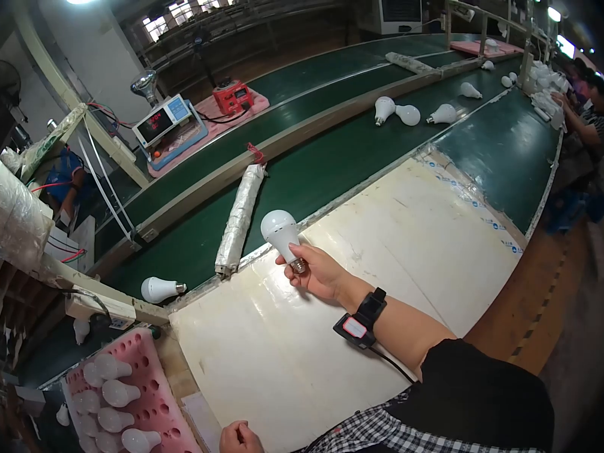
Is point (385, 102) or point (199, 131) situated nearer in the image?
point (385, 102)

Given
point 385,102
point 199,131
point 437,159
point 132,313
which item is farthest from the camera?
point 199,131

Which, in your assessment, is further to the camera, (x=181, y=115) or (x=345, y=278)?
(x=181, y=115)

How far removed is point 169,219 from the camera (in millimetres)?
562

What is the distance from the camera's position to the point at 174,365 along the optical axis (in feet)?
1.29

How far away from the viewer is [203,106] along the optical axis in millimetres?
885

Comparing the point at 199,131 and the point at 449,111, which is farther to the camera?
the point at 199,131

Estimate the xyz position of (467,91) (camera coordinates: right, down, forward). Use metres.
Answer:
(0.701, -0.558, 0.657)

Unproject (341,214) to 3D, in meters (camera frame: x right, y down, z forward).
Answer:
(0.088, -0.027, 0.515)

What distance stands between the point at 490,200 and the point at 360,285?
1.453 feet

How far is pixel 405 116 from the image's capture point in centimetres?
61.4

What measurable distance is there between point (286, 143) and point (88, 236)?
863 mm

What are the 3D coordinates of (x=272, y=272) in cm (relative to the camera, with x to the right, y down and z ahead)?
(-6.1, 9.6, 47.9)

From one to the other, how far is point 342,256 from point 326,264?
0.10 meters

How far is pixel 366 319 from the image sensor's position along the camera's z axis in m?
0.35

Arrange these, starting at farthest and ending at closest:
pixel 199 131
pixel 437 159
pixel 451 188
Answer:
pixel 199 131 > pixel 437 159 > pixel 451 188

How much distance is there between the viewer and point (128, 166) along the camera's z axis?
2.094 feet

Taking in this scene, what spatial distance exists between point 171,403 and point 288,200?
565 millimetres

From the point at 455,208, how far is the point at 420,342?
339 millimetres

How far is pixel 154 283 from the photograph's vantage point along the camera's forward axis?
0.46m

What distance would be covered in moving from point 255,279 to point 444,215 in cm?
45.1

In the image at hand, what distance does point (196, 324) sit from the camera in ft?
1.42

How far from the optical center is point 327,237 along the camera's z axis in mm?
493
